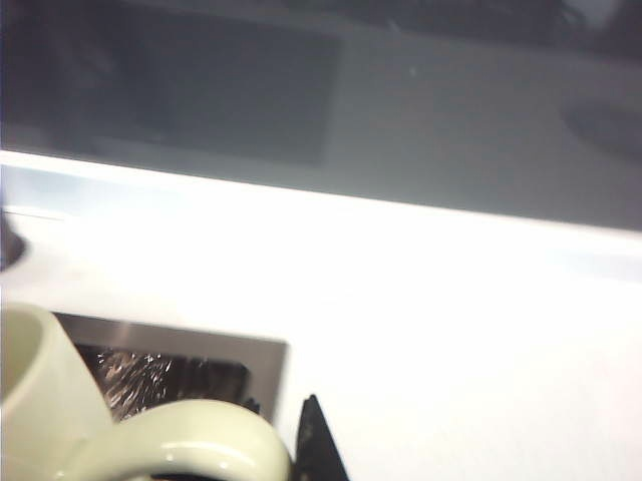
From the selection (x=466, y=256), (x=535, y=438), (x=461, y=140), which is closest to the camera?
(x=535, y=438)

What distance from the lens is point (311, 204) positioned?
398mm

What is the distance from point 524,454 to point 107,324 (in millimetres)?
308

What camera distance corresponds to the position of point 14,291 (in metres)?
0.36

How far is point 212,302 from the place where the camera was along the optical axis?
0.37 meters

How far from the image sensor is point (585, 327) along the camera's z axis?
15.51 inches

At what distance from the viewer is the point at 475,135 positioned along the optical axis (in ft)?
1.16

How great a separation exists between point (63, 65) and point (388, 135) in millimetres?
250

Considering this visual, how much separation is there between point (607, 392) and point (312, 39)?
0.34 m

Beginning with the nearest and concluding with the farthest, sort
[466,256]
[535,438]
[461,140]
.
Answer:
[535,438] < [461,140] < [466,256]

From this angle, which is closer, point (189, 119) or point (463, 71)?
point (463, 71)

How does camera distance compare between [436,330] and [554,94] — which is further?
[436,330]

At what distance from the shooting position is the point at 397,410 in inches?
12.48

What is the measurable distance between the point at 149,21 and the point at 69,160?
0.16 m

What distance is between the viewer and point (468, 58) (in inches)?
12.41

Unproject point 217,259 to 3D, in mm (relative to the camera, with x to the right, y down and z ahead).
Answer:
(-98, 18, 410)

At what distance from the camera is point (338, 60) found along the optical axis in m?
0.32

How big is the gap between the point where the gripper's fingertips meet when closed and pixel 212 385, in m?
0.24

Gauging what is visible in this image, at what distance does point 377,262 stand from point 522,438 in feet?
0.59

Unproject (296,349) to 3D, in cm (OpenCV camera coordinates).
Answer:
(-2.3, 8.4, 34.6)

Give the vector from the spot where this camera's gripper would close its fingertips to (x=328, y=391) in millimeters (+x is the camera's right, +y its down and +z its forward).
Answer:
(10, 71, 227)

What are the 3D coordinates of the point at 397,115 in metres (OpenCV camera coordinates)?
(0.054, -0.094, 0.347)

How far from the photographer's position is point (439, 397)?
32.9 cm

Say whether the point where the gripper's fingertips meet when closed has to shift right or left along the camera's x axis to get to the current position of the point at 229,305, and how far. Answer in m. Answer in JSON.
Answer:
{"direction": "left", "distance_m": 0.071}

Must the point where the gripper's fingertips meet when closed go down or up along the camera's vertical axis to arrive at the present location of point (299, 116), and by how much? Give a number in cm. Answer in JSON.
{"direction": "up", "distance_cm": 13.2}

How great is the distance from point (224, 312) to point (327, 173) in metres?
0.14

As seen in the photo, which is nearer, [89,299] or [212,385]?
[212,385]
